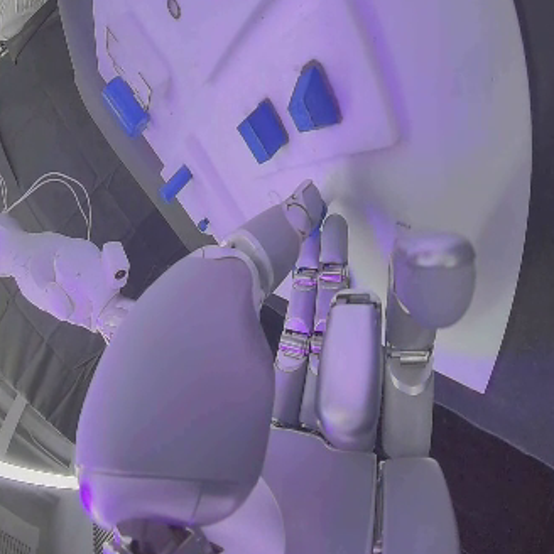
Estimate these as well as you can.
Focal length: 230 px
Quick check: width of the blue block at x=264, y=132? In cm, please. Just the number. 1.9
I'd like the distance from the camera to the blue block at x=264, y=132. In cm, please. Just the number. 10.6
